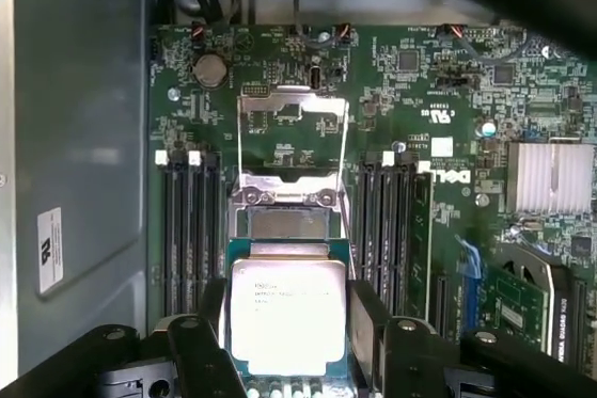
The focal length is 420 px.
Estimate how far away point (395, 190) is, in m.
0.259
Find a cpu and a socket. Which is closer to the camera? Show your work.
Cpu: at (287, 312), depth ≈ 15.0 cm
Socket: at (287, 223), depth ≈ 26.6 cm
Depths: 15.0 < 26.6
Closer to the camera: cpu
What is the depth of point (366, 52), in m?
0.261
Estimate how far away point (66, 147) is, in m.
0.166
